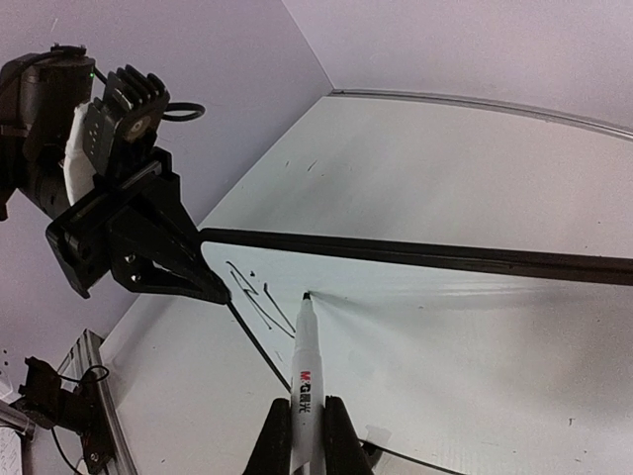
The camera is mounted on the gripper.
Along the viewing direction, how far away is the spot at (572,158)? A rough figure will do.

310mm.

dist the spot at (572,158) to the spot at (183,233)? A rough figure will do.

410mm.

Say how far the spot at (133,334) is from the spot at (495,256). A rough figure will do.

595mm.

